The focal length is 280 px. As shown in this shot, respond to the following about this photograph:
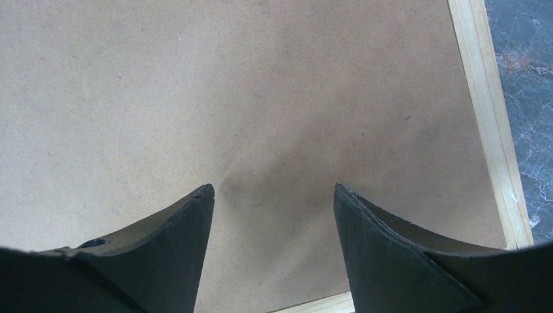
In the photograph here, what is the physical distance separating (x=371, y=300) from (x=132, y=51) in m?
0.163

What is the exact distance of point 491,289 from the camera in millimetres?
45

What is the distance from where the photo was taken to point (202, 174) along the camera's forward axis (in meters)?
0.164

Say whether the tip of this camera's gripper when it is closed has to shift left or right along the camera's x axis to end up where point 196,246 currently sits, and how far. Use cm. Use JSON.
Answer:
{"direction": "left", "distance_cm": 3.2}

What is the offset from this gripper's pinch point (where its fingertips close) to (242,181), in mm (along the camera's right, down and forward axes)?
(-18, -3, 14)

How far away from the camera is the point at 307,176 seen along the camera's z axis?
0.161m

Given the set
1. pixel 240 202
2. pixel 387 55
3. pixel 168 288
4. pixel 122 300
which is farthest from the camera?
pixel 240 202

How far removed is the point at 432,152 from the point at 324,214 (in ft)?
0.225

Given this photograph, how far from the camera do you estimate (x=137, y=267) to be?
6.8 centimetres

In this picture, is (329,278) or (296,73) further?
(329,278)

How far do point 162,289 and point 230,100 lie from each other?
10.1 cm

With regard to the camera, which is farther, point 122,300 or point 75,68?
point 75,68

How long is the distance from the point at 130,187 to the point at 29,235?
0.258ft

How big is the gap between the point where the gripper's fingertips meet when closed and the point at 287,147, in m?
0.026

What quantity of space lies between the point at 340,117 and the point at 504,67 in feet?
0.300

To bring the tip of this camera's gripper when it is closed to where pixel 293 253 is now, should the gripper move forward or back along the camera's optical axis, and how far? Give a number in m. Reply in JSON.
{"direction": "forward", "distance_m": 0.022}

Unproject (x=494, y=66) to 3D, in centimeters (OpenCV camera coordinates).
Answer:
(11.6, -4.8, 14.7)

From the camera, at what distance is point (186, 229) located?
103 mm

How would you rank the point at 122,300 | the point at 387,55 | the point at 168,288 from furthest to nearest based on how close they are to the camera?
the point at 387,55 → the point at 168,288 → the point at 122,300

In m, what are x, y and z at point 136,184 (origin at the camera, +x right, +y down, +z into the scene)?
(-0.083, 0.016, 0.169)

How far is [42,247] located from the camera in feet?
0.594

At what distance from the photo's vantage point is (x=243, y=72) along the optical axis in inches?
5.94

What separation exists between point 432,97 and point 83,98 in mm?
193

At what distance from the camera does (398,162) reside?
0.155 m

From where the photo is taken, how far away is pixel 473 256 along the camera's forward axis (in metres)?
0.044

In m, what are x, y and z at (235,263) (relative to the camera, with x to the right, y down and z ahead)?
(-0.024, 0.066, 0.175)

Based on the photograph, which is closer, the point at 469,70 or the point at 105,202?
the point at 469,70
